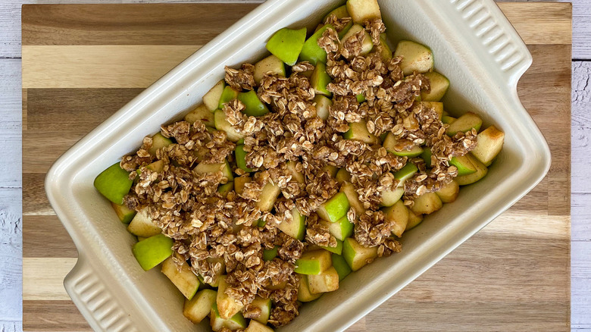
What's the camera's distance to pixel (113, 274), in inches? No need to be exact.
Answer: approximately 20 inches
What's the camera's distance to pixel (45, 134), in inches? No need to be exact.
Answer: approximately 23 inches
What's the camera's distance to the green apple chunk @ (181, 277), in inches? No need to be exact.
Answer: approximately 21 inches
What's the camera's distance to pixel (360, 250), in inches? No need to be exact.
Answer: approximately 21 inches
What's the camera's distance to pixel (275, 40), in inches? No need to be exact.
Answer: approximately 20 inches
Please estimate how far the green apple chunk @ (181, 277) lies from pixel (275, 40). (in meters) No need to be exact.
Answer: approximately 0.19 meters
